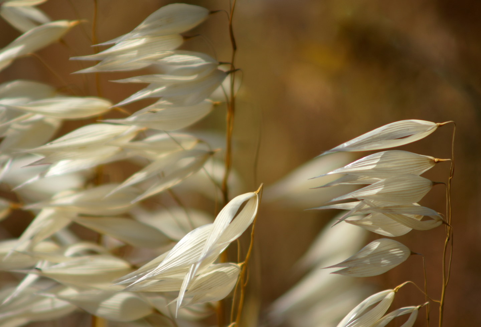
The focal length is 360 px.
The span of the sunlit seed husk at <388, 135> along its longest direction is 2.2cm.
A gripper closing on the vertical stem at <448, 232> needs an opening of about 0.1cm.
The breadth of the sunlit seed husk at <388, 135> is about 0.4cm.
